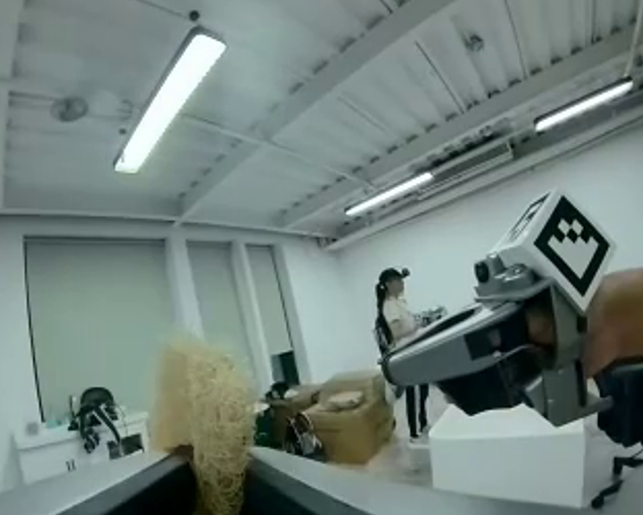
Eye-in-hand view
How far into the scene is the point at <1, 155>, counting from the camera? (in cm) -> about 127 centimetres
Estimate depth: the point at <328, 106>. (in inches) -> about 102 inches
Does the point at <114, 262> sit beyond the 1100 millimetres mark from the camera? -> yes
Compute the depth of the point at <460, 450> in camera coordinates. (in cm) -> about 144 centimetres
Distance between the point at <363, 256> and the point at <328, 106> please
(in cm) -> about 338 centimetres
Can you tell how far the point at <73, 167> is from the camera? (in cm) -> about 199 centimetres
